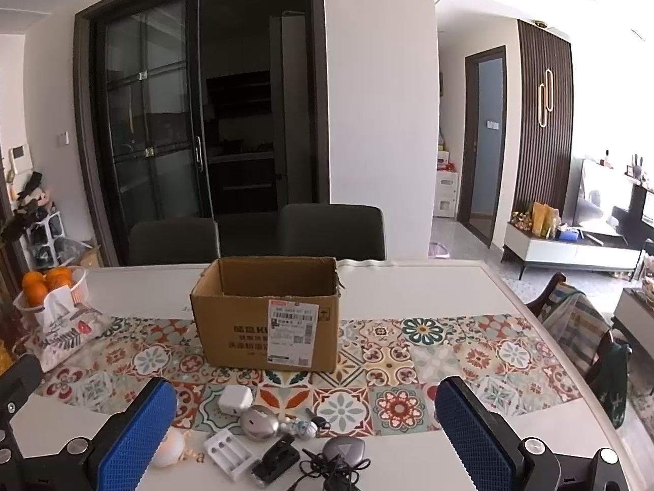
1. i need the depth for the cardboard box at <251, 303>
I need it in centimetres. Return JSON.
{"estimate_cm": 45.9}
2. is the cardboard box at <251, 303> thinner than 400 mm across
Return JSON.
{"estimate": true}
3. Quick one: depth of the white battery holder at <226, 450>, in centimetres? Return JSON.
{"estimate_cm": 39.1}
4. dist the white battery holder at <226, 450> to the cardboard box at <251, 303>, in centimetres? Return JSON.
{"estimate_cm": 21.9}
